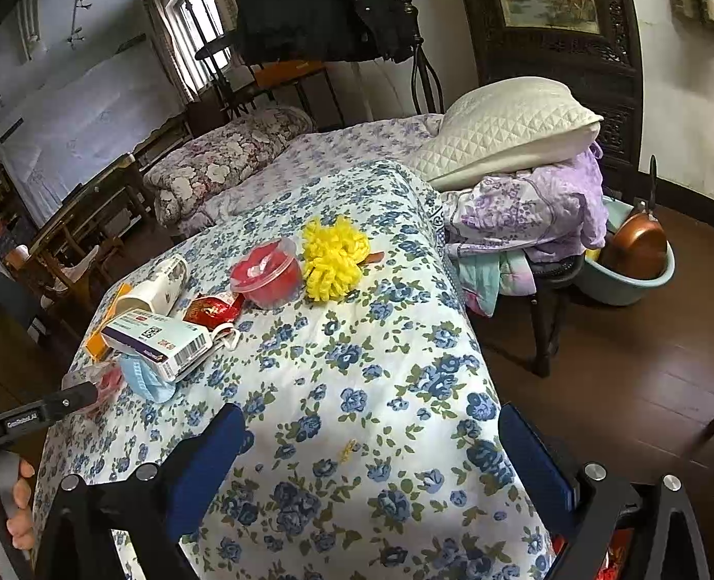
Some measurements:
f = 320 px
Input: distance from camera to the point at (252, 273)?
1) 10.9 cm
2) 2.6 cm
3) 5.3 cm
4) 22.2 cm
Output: 4) 22.2 cm
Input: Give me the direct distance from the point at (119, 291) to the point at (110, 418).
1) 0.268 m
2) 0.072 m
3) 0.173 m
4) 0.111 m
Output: 3) 0.173 m
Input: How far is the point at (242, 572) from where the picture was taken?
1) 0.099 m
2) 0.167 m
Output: 1) 0.099 m
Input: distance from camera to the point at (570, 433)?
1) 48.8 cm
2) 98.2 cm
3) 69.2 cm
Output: 1) 48.8 cm
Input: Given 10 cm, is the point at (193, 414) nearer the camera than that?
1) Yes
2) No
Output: 2) No
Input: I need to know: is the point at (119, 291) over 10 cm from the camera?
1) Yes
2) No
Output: 1) Yes
